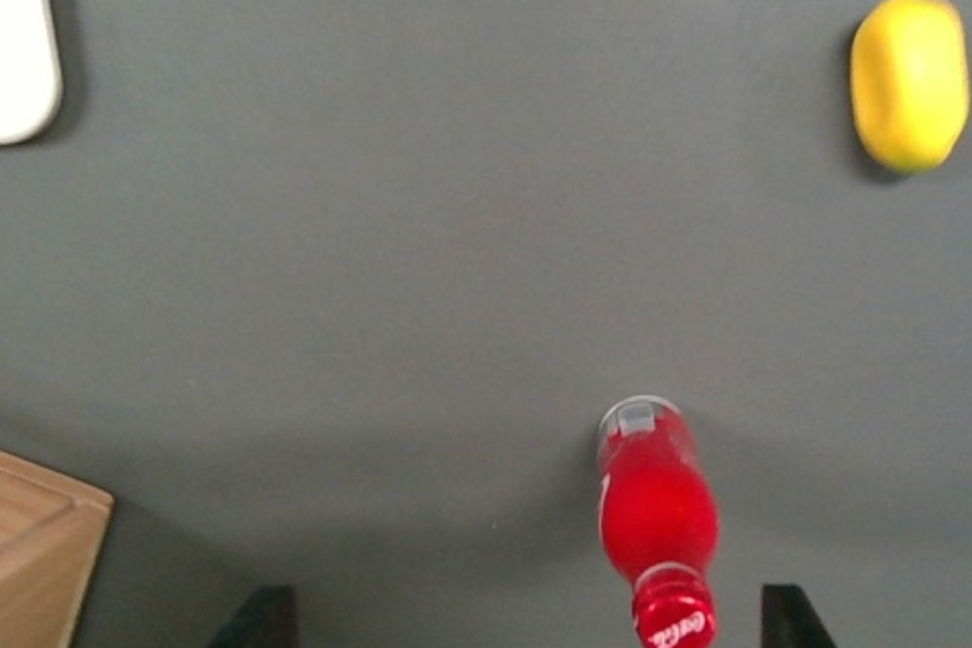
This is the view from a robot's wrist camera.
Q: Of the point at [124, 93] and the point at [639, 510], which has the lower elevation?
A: The point at [124, 93].
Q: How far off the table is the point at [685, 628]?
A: 194 millimetres.
